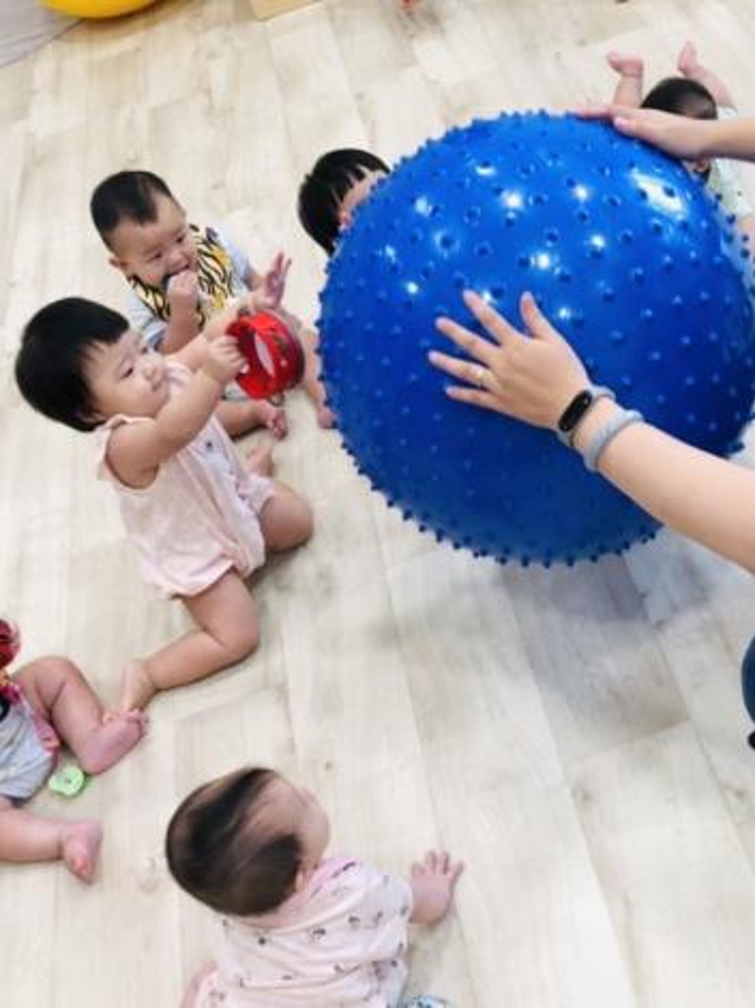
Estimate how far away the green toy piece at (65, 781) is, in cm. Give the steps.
Edges: (74, 759), (53, 794)
Physical span ≈ 6.6 cm
Span in pixels = sqrt((74 - 53)^2 + (794 - 759)^2) = 41 px
Focal length ≈ 1050 px
Distance = focal length * physical span / span in pixels = 1050 * 6.6 / 41 = 169.0 cm
